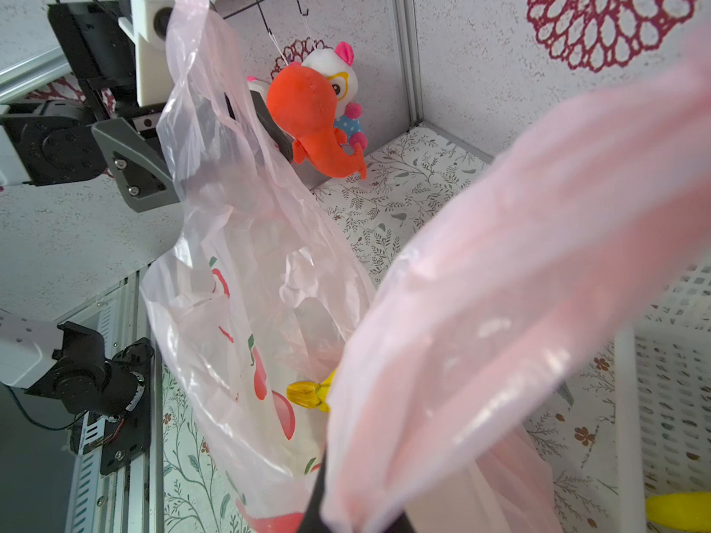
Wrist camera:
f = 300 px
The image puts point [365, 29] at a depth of 24.2 inches.
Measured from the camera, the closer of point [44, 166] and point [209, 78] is point [209, 78].
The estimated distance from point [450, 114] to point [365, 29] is 9.8 inches.
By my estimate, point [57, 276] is 25.1 inches from the camera.
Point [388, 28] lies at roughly 25.0 inches from the camera.
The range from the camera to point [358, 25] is 23.8 inches.
